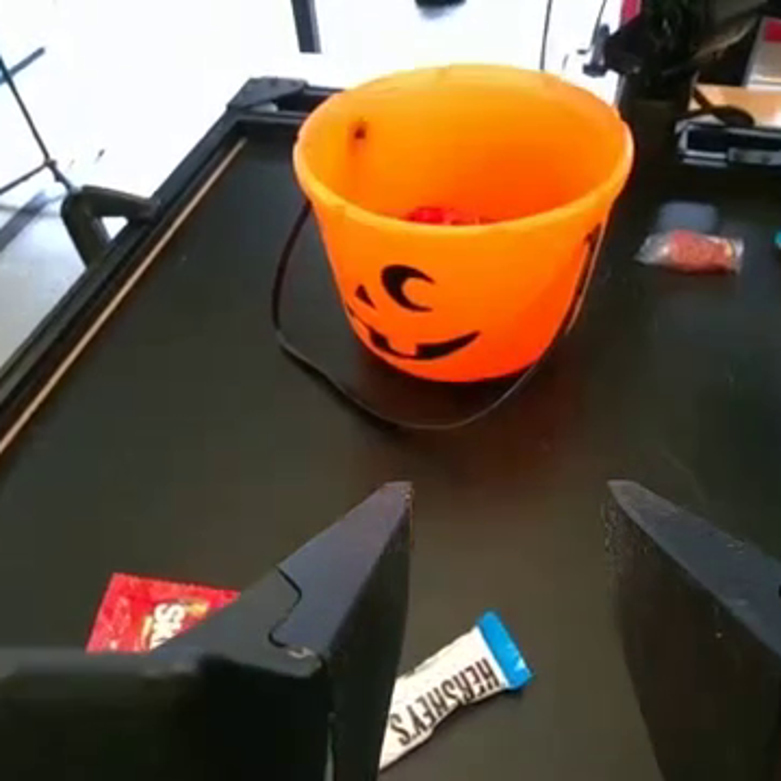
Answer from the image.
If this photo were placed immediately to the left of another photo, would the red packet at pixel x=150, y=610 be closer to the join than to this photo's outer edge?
no
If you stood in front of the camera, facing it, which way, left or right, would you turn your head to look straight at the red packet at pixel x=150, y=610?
right
